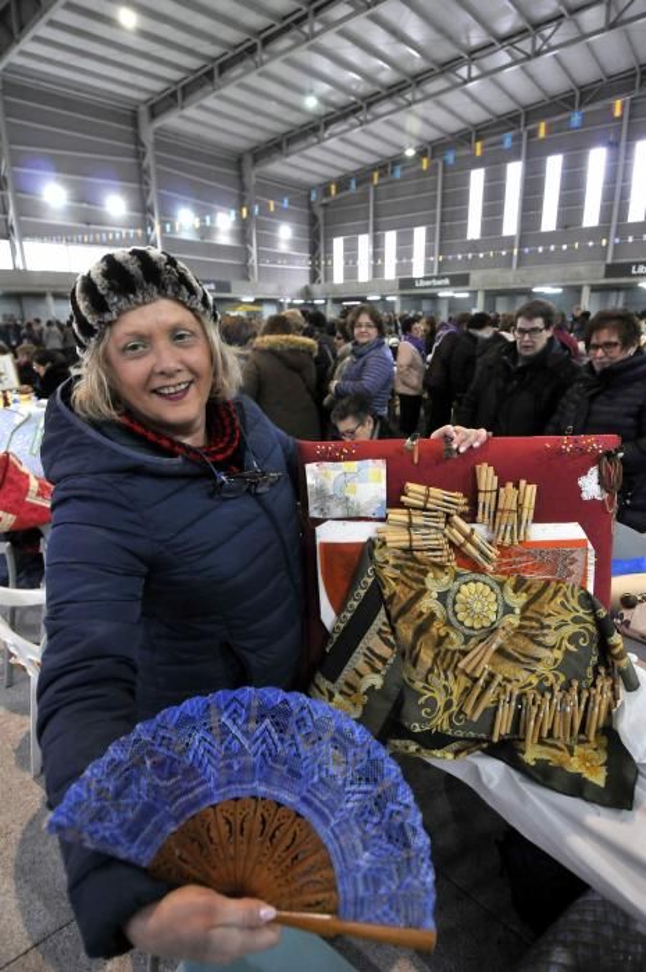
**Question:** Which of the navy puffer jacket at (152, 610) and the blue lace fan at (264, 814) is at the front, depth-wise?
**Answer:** The blue lace fan.

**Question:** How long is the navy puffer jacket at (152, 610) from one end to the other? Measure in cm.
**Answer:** 75.2 cm.

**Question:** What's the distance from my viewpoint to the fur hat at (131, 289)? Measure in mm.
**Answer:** 853 mm.

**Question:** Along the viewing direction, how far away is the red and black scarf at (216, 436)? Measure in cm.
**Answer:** 98.1 cm.

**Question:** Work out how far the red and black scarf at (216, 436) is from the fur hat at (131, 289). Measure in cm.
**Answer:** 25.2 cm.

